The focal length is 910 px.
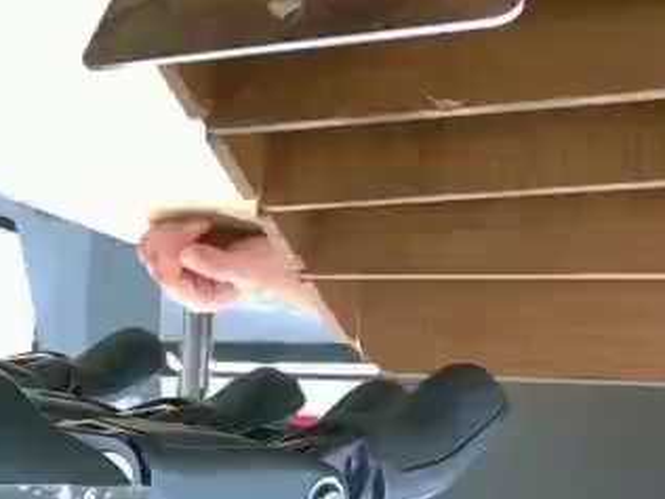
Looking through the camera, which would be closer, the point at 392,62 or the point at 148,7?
the point at 148,7

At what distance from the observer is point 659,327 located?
0.650ft

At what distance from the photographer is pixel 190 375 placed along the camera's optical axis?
2109mm

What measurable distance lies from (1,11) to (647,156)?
0.865 ft

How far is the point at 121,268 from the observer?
60.20 inches

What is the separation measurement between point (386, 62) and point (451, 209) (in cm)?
4.6

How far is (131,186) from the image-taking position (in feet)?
1.877

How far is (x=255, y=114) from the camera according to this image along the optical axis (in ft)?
0.533

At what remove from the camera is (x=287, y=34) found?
0.097m

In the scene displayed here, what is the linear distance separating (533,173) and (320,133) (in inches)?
1.72

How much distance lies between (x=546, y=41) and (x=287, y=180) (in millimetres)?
61

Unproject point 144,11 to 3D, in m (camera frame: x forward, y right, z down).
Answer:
(0.108, -0.023, -0.029)

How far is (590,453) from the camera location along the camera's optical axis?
1.076 ft

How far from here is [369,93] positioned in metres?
0.156

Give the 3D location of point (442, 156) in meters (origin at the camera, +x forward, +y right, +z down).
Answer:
(0.172, 0.021, -0.018)

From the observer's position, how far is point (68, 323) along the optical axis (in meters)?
1.477

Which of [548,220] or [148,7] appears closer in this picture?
[148,7]

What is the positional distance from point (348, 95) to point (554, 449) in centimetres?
21.4

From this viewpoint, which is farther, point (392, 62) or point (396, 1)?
point (392, 62)

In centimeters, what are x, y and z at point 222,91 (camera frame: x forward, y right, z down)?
(16.6, -2.1, -2.9)

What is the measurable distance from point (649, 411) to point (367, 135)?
0.194m
